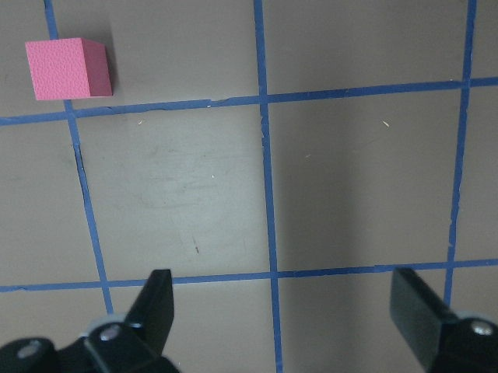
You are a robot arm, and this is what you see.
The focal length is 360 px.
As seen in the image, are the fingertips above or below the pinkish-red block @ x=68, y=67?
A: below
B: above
A

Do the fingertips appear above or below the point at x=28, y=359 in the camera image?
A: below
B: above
B

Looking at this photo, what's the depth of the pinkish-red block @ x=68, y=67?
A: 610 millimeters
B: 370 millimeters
B

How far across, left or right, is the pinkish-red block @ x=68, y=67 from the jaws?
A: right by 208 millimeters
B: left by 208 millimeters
B

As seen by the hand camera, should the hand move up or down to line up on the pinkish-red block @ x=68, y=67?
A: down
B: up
B

